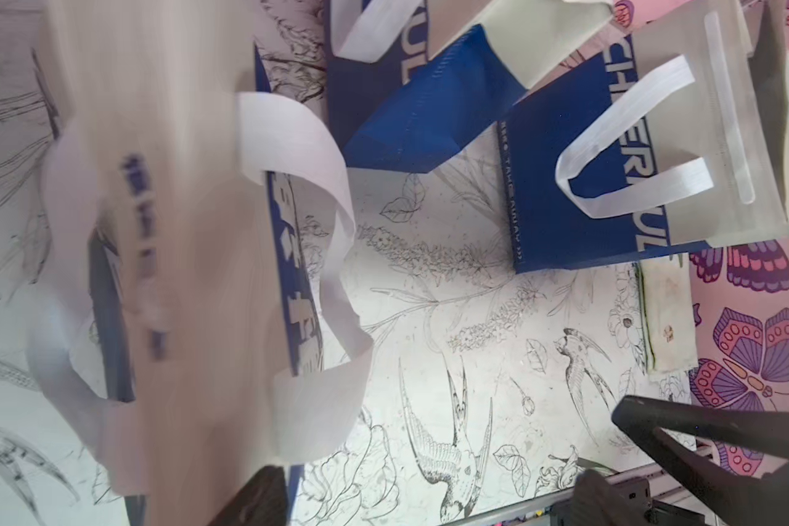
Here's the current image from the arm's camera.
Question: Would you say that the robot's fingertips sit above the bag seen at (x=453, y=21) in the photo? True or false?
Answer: False.

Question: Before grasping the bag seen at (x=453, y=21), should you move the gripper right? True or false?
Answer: True.

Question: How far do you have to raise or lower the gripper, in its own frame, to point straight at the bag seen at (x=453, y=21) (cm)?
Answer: Up by 9 centimeters.

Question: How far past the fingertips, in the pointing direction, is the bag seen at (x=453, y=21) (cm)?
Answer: 21 centimeters.

